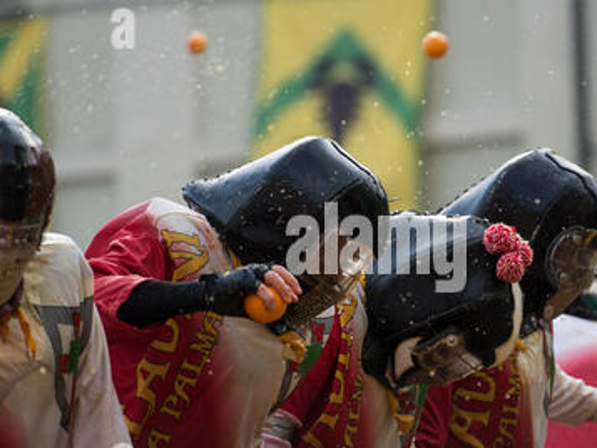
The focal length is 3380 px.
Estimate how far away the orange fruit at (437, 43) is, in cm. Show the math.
Opposite edges: (435, 30), (435, 59)
Physical span ≈ 16.5 cm
Apparent span = 59 − 30 = 29 px
Depth = focal length × physical span ÷ apparent span = 3380 × 16.5 ÷ 29 = 1923.1 cm
